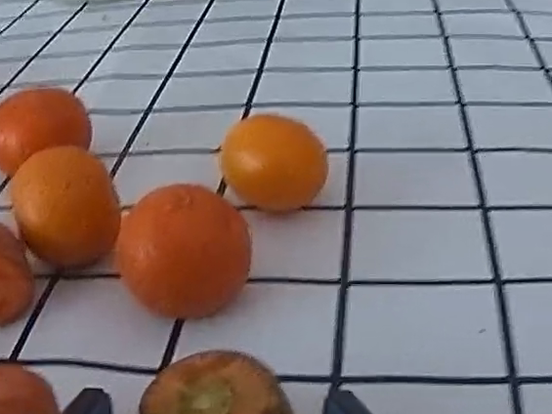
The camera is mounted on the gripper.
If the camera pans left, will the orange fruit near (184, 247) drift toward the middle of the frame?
yes
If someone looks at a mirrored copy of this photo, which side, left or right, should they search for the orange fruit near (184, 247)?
right
